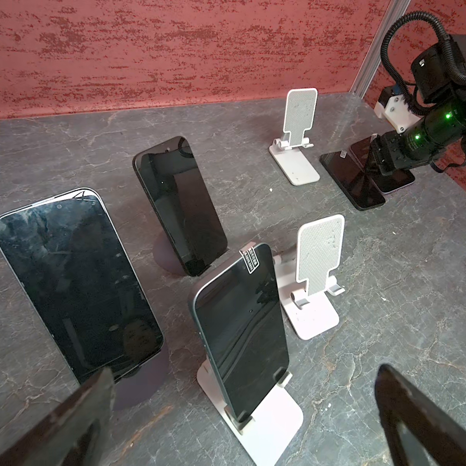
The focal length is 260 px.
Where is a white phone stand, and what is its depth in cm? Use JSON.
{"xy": [305, 264], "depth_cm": 29.9}
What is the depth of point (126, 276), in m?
0.22
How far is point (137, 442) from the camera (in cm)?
24.8
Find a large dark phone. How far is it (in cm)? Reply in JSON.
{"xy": [235, 306], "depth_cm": 18.5}
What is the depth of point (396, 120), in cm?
47.1
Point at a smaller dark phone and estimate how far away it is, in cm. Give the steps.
Position in the image: (354, 181)
Endpoints: (332, 152), (373, 207)
Size in the image = √((373 - 332)² + (207 - 152)²) = 69 px
Real size ≈ 14.5 cm
Distance from the camera = focal length × real size / size in the image = 260 × 14.5 / 69 = 54.6 cm
